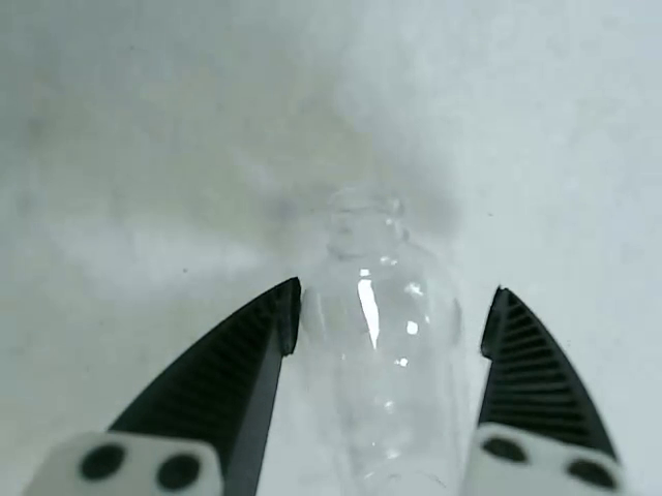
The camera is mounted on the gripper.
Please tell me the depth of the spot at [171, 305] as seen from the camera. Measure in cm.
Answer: It's about 15.1 centimetres away.
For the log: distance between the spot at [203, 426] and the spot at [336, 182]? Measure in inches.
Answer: Looks like 3.3 inches.
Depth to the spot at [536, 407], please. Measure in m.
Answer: I'd estimate 0.086 metres.
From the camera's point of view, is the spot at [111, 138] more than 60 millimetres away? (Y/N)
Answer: Y
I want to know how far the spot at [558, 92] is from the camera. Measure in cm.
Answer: Its depth is about 14.4 centimetres.
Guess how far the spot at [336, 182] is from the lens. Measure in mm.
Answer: Depth: 145 millimetres.
